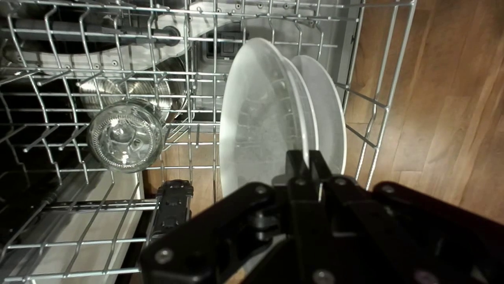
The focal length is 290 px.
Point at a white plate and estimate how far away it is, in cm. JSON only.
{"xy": [329, 115], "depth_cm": 32.2}
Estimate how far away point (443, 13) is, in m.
1.037
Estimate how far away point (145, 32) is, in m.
0.396
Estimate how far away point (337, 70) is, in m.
0.842
